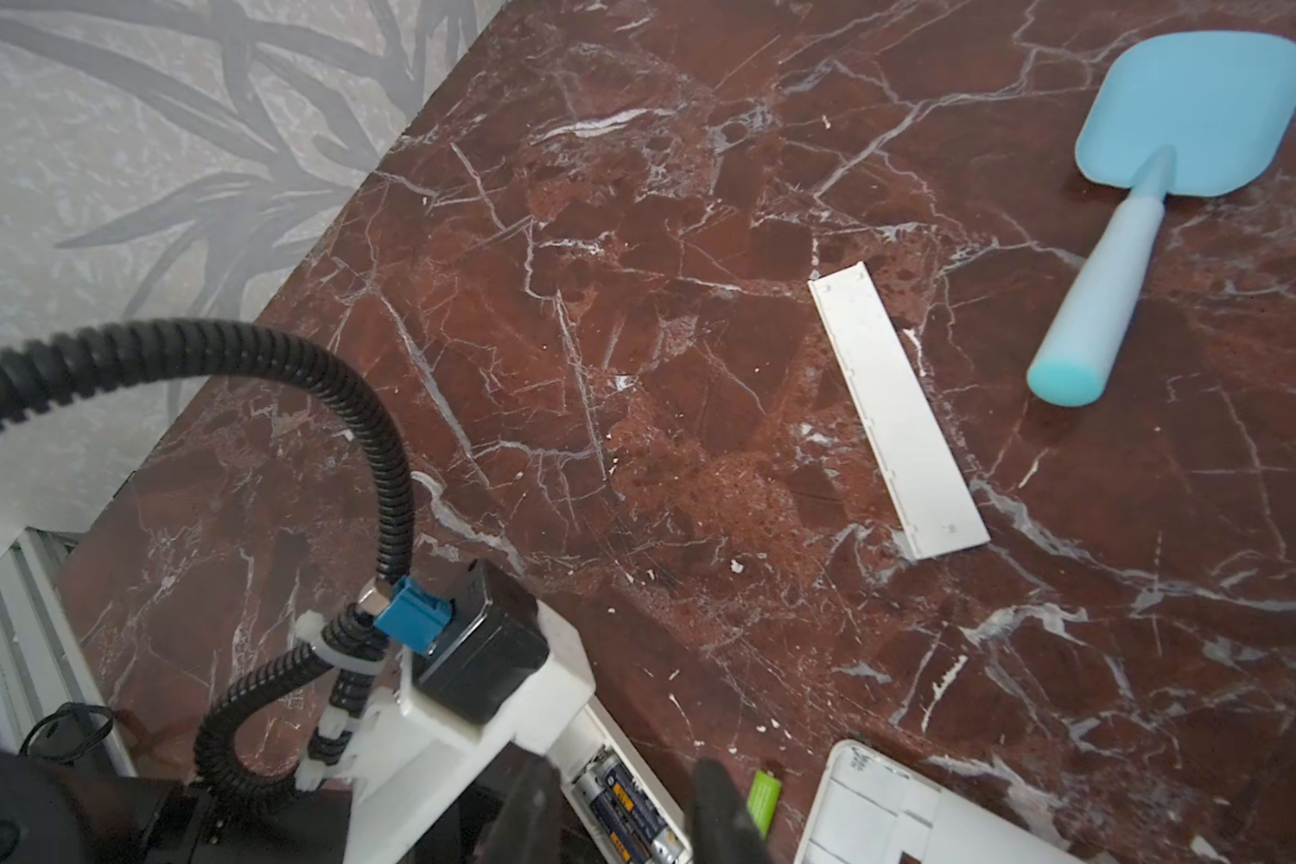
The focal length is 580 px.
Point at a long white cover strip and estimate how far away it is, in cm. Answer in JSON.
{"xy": [899, 415], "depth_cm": 27.2}
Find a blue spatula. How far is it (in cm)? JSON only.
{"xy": [1193, 108], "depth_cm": 26.7}
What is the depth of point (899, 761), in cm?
22.2
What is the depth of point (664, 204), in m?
0.390
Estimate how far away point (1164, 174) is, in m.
0.263
